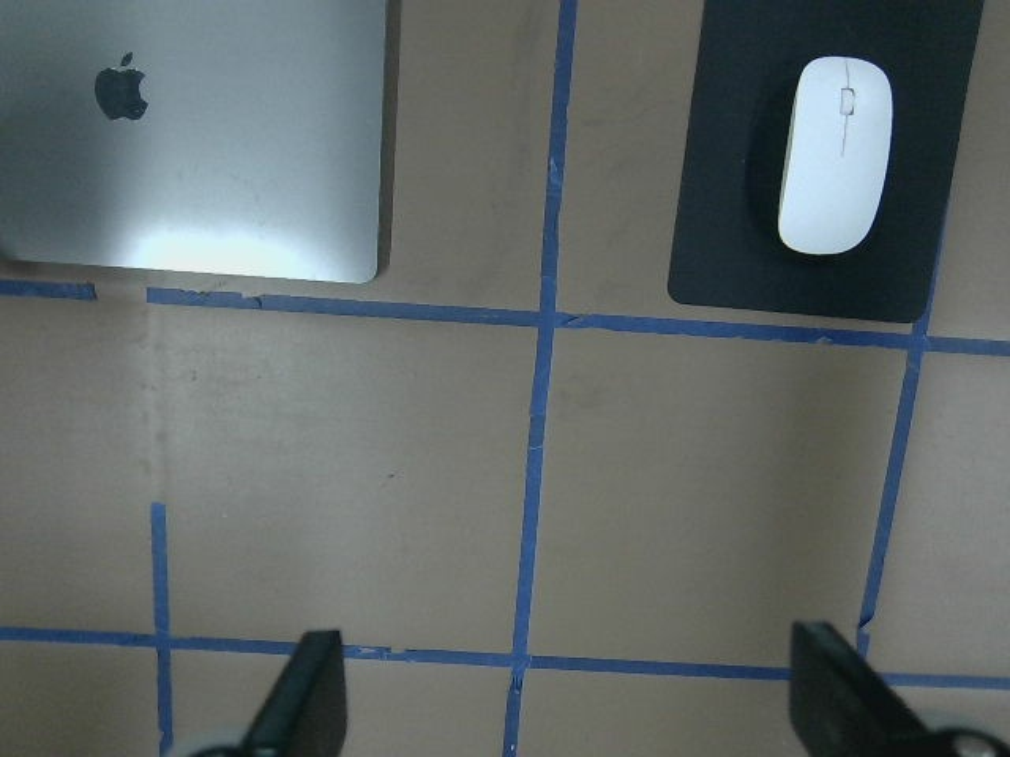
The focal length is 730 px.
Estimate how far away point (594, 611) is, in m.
0.51
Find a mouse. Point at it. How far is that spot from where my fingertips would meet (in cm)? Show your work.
Where the fingertips would meet: at (562, 642), depth ≈ 16.0 cm
Mouse: at (843, 109), depth ≈ 41.8 cm
Forward = object depth - fingertip depth = 41.8 - 16.0 = 25.8 cm
Right of the fingertips ≈ 17.9 cm
Down from the fingertips ≈ -21.1 cm
Total distance = √(forward² + right² + down²) = √(25.8² + 17.9² + (-21.1)²) = 37.8 cm
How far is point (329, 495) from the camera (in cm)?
48.6
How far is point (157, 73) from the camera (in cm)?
42.5
